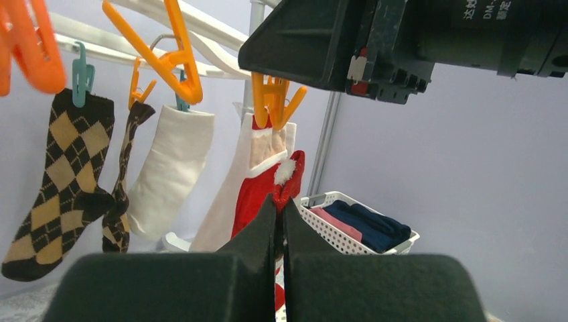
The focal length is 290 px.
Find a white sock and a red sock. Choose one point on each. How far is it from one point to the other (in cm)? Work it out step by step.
White sock: pixel (171, 171), depth: about 45.3 cm
Red sock: pixel (298, 164), depth: about 16.0 cm
Difference across the image: about 18.8 cm
Depth difference = 45.3 - 16.0 = 29.3 cm
Straight-line distance = sqrt(difference across the image^2 + depth difference^2) = sqrt(18.8^2 + 29.3^2) = 34.8 cm
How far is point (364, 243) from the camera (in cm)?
71.1
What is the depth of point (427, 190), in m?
0.789
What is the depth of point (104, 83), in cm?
47.9
